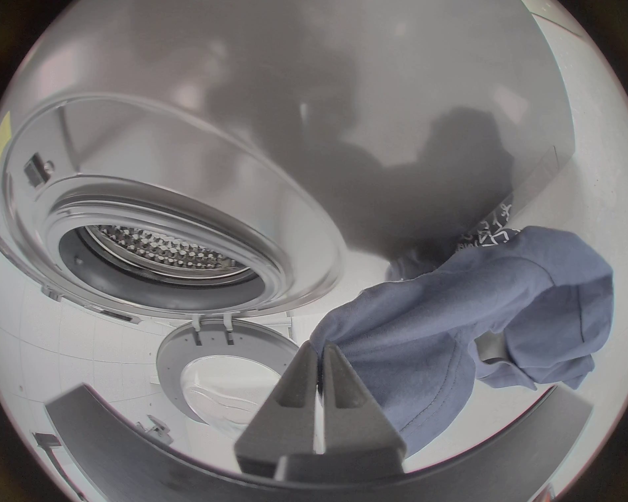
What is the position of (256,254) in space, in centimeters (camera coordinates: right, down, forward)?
(-4.7, 0.3, 13.6)

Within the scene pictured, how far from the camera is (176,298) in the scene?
28.9 centimetres

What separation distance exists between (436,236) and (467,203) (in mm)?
46

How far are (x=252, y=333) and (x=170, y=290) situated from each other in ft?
0.655

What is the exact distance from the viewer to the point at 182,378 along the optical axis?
0.310 meters

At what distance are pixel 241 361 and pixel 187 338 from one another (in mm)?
135

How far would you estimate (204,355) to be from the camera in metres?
0.318

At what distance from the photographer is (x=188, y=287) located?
31.3cm

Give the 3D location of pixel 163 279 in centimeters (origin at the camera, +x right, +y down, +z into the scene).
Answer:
(-31.3, 5.9, 28.6)

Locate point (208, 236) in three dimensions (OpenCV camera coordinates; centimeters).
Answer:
(-7.0, -1.0, 10.4)

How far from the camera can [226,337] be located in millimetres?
330

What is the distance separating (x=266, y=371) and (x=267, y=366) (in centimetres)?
1.9

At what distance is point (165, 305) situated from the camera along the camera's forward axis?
0.882ft

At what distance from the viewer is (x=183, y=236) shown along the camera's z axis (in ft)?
0.318

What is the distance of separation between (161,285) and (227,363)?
0.228 metres

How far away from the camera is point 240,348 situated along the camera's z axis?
0.336m

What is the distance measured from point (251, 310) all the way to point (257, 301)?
0.317 feet

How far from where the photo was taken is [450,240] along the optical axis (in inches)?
5.92
